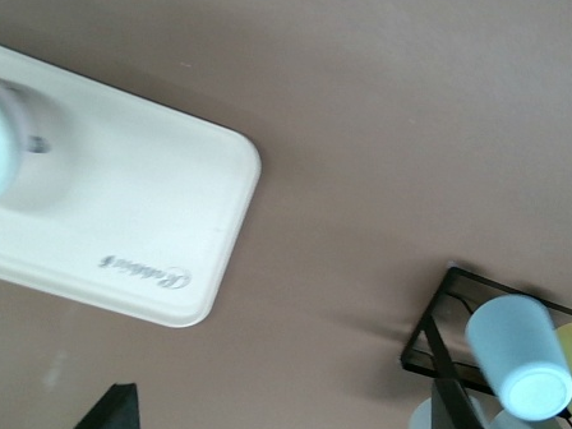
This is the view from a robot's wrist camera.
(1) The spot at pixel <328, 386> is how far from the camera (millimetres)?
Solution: It's about 569 millimetres away.
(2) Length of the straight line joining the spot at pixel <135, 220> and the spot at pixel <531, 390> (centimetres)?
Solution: 37.8 centimetres or so.
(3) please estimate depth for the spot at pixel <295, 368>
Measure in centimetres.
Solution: 56.0 centimetres from the camera.
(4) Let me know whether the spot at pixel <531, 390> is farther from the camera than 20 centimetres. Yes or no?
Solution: Yes.
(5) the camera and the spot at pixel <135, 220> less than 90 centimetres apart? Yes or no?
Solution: Yes.
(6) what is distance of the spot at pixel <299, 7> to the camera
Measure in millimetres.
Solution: Depth: 418 millimetres.
